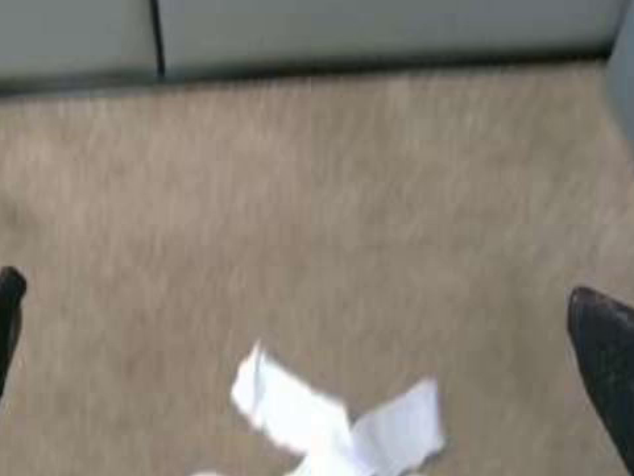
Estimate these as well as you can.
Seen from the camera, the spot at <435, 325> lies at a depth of 44.9 centimeters.
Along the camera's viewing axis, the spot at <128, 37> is 57.5 centimeters out.
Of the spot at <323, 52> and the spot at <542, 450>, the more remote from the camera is the spot at <323, 52>.
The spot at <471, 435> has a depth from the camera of 39.9 centimeters.
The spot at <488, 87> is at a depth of 61.4 centimeters.
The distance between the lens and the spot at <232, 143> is 55.9 centimeters.
